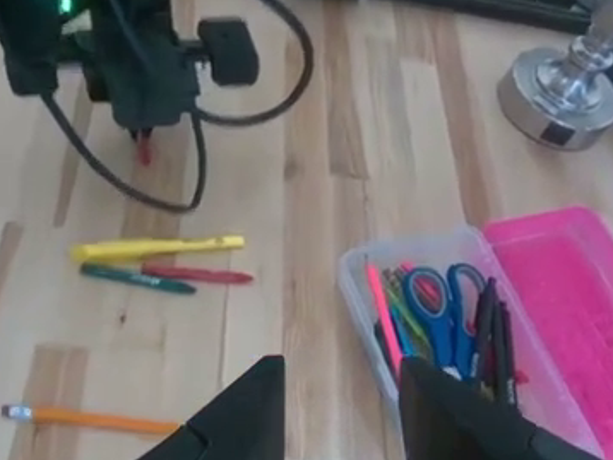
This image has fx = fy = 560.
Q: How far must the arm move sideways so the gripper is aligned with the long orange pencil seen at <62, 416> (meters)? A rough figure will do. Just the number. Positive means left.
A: 0.16
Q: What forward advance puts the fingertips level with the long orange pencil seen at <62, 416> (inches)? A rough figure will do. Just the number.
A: 9
